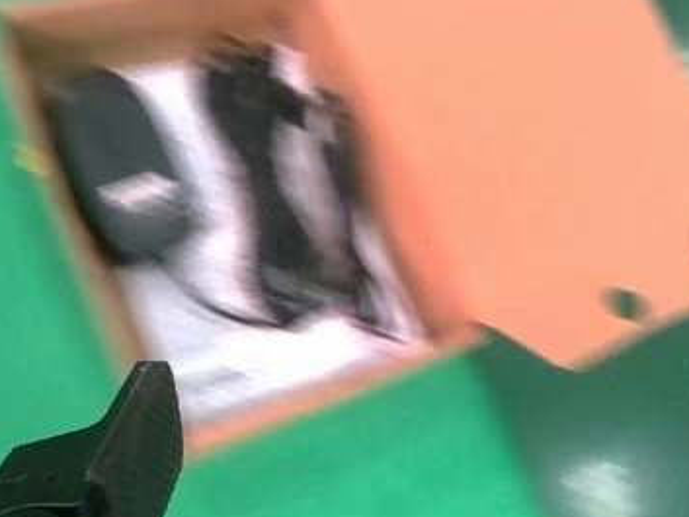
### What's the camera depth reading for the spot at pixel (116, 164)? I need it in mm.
That's 438 mm.

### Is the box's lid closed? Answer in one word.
No

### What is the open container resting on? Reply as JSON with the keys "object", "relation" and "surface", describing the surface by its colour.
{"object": "open box", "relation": "on", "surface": "green surface"}

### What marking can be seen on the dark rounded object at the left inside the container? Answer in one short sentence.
It has a small pale, roughly rectangular patch on it.

